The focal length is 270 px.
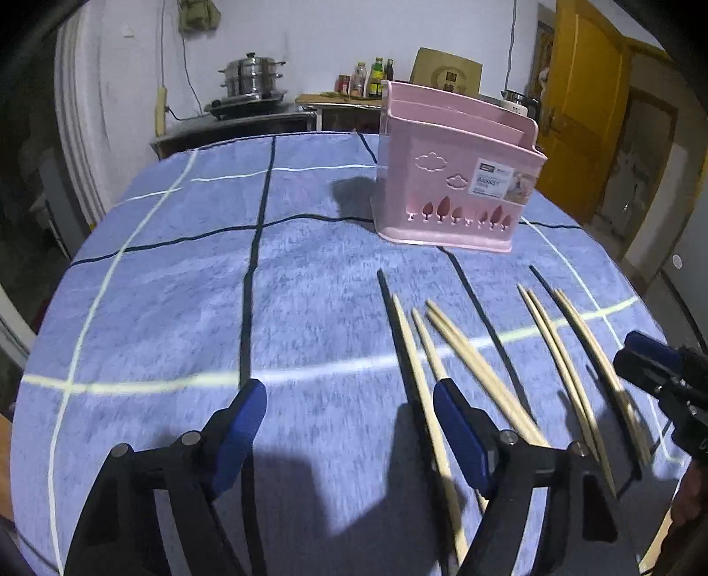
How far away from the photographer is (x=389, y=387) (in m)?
0.14

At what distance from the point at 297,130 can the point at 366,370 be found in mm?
1150

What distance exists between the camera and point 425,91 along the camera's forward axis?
0.20 m

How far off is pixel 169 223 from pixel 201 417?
0.23 meters

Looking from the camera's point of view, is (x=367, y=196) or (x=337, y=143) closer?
(x=367, y=196)

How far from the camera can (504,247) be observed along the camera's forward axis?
23.9 cm

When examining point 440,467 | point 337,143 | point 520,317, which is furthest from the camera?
point 337,143

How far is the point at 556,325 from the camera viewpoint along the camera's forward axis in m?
0.18

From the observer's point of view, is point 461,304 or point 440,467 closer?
point 440,467

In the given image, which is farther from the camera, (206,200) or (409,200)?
(206,200)

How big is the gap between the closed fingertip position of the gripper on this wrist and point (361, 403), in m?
0.02

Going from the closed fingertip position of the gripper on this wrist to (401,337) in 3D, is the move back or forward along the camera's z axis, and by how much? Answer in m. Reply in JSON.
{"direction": "forward", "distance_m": 0.036}

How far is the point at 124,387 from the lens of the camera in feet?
0.41

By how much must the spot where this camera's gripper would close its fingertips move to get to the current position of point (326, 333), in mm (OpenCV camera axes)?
(-14, -21, 33)

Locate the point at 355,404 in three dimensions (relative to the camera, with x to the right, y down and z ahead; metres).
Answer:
(0.003, 0.049, 0.136)

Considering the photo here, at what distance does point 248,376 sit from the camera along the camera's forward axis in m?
0.14

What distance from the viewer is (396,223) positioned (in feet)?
0.74

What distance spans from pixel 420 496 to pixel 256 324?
13.4 cm

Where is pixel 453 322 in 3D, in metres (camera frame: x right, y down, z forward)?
(0.070, 0.008, 0.175)

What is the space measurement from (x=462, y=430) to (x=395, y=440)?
53mm

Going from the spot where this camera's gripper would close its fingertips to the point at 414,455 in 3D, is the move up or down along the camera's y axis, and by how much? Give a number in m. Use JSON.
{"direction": "down", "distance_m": 0.038}

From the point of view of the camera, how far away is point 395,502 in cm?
10.3

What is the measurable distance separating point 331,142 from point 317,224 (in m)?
0.28

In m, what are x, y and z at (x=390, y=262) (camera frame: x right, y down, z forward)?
(0.031, -0.037, 0.210)

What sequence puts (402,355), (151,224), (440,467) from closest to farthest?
(440,467)
(402,355)
(151,224)

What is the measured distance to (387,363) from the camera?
0.15m

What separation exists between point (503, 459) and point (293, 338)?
0.419 feet
